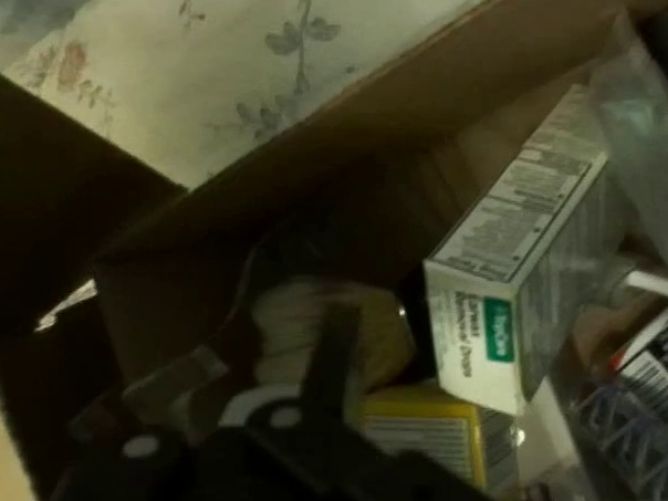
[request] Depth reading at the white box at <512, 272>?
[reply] It's roughly 19.1cm from the lens.
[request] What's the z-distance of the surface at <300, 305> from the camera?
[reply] Maybe 28.5cm.
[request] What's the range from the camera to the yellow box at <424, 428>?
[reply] Roughly 26.0cm.
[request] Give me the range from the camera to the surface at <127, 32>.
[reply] It's roughly 38.8cm from the lens.
